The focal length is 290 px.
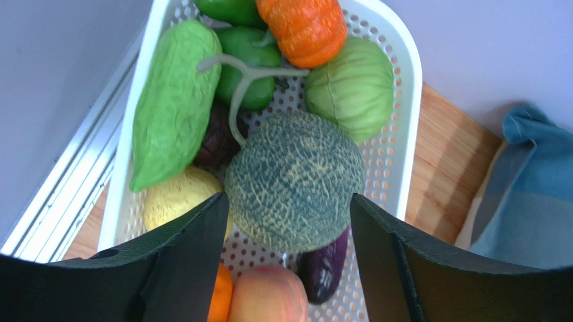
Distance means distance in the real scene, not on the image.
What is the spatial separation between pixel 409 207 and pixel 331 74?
221mm

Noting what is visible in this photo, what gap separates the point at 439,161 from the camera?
0.39 m

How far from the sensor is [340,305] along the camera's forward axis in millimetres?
303

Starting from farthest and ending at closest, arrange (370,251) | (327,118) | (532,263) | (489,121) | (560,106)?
(489,121)
(560,106)
(532,263)
(327,118)
(370,251)

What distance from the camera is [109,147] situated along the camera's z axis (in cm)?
30.7

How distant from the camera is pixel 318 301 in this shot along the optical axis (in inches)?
11.79

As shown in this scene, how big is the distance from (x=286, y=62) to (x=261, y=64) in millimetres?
30

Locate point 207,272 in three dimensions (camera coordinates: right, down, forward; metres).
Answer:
(-0.033, 0.043, 0.114)

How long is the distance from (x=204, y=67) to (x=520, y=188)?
14.10 inches

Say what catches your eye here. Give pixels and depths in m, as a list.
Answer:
- netted green melon (292, 178): 0.201 m
- green gourd (172, 101): 0.193 m
- cabbage (352, 87): 0.242 m
- purple eggplant (326, 268): 0.294 m
- basket (407, 135): 0.275 m
- orange pumpkin (302, 27): 0.204 m

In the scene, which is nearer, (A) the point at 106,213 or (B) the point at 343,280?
(A) the point at 106,213

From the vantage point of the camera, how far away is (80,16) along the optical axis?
0.21m

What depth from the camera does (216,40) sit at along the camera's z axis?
0.713ft

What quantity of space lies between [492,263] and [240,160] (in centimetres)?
17.7

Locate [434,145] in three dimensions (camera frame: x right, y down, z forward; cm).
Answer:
(19.5, -2.5, 39.1)

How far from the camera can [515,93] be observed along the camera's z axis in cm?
33.7

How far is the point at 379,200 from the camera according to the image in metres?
0.29

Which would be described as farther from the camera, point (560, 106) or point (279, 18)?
point (560, 106)
